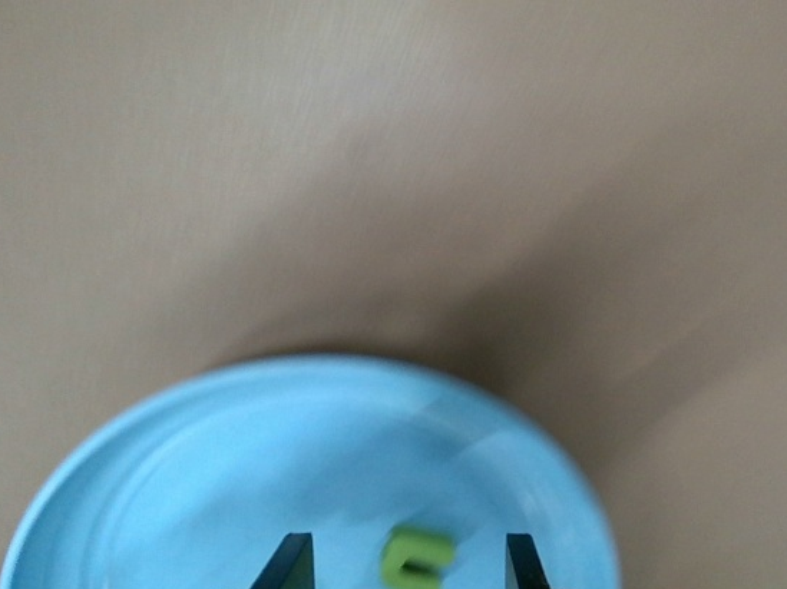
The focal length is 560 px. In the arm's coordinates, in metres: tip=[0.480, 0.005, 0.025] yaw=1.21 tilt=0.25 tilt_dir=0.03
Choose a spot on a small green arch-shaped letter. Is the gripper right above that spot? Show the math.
Small green arch-shaped letter: pixel (413, 559)
Spot straight below the gripper: (404, 504)
Offset right in the image ≈ 0.002 m
Offset up in the image ≈ -0.020 m
Image right, in the arm's axes = (cos(yaw), sin(yaw)) = (cos(1.21), sin(1.21)) = (0.353, 0.936)
Image up, in the arm's axes = (-sin(yaw), cos(yaw)) = (-0.936, 0.353)
Move = offset right · image right + offset up · image up = 0.002 · (0.353, 0.936) + (-0.020) · (-0.936, 0.353) = (0.019, -0.005) m
Goal = tip + move = (0.480, 0.005) + (0.019, -0.005) = (0.499, 0.000) m
Distance to move = √(0.019² + (-0.005)²) = 0.01965 m
Lined up (within 0.02 m)? 0.01965 < 0.02, so yes
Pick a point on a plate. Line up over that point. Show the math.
Plate: pixel (152, 475)
Spot straight below the gripper: (404, 504)
Offset right in the image ≈ -0.080 m
Offset up in the image ≈ 0.019 m
Image right, in the arm's axes = (cos(yaw), sin(yaw)) = (cos(1.21), sin(1.21)) = (0.353, 0.936)
Image up, in the arm's axes = (-sin(yaw), cos(yaw)) = (-0.936, 0.353)
Move = offset right · image right + offset up · image up = -0.080 · (0.353, 0.936) + 0.019 · (-0.936, 0.353) = (-0.046, -0.068) m
Goal = tip + move = (0.480, 0.005) + (-0.046, -0.068) = (0.434, -0.063) m
Distance to move = √((-0.046)² + (-0.068)²) = 0.082 m
Lined up before the move (within 0.02 m)? 0.082 ≥ 0.02, so no
